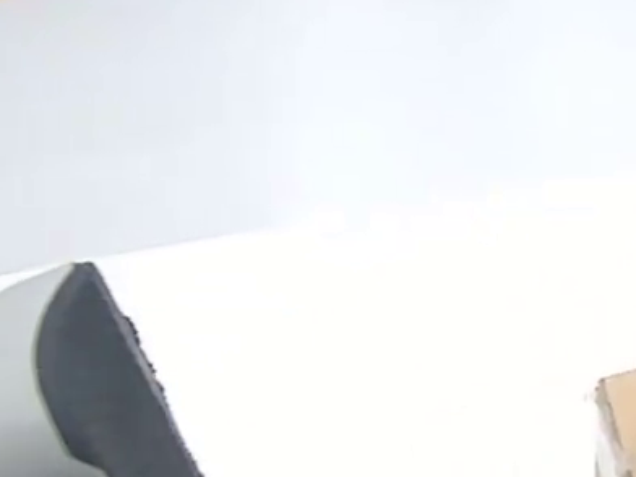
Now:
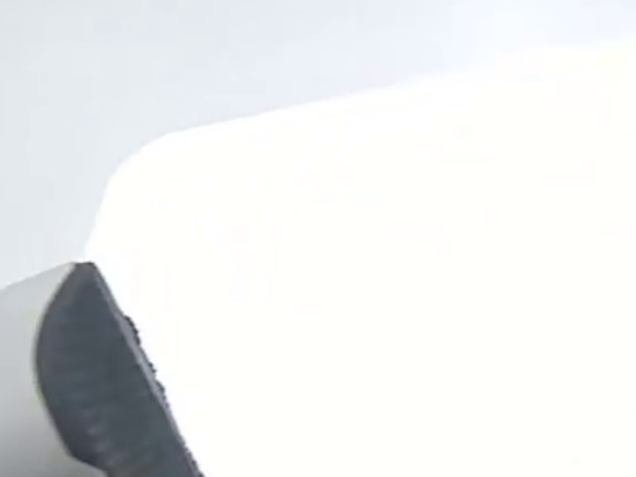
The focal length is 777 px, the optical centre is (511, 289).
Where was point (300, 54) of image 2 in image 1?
[98, 165]
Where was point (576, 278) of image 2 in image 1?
[313, 470]
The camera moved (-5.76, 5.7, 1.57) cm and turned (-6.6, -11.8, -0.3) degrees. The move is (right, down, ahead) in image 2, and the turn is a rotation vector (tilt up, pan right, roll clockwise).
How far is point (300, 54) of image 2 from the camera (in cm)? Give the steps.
In image 1: (98, 165)
Lens distortion: too large to triangulate
Depth by eye ≈ 158.0 cm
